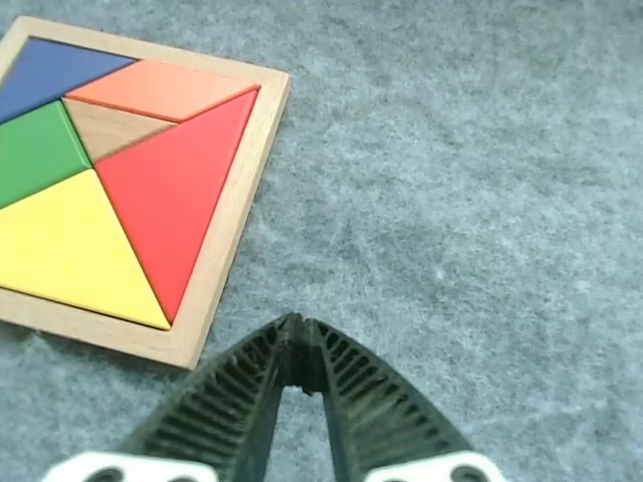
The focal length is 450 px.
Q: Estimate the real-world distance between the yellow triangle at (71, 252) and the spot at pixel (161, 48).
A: 0.091 metres.
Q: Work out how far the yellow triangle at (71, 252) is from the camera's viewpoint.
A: 0.153 metres.
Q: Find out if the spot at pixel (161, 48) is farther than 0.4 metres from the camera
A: No.
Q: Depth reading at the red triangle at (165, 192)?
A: 0.163 metres.
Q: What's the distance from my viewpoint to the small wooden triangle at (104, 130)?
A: 0.170 metres.
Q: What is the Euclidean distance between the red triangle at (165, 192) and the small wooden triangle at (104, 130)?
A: 0.036 metres.
